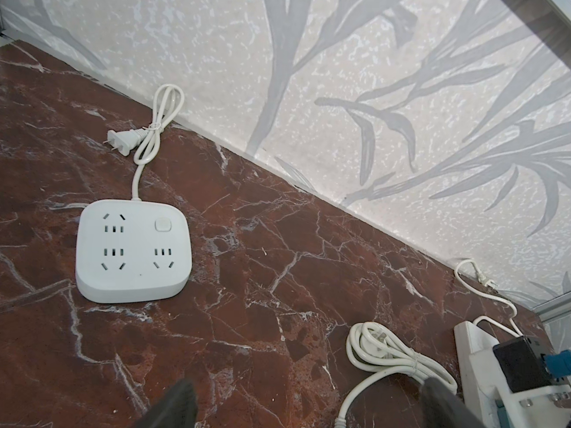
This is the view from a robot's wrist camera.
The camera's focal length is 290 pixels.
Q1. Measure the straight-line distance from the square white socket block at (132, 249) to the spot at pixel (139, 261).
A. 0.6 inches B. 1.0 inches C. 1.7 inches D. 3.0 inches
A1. A

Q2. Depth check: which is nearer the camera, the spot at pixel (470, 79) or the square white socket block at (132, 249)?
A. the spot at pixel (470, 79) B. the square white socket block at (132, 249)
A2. B

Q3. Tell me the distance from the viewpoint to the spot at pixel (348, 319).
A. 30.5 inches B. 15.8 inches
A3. B

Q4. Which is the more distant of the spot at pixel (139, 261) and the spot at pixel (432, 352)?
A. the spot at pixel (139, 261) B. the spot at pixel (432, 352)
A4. B

